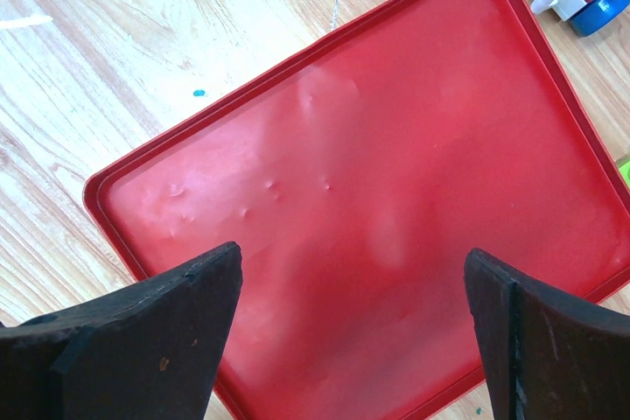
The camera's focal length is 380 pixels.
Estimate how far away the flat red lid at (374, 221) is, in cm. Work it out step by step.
Actual size ≈ 20.4 cm
Endpoints: (280, 63), (474, 386)
Size in the image = √((474 - 280)² + (386 - 63)²) = 377 px
Depth = focal length · actual size / size in the image = 380 · 20.4 / 377 = 20.6 cm
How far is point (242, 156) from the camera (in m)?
0.198
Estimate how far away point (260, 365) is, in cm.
20.1
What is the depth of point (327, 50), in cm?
19.9
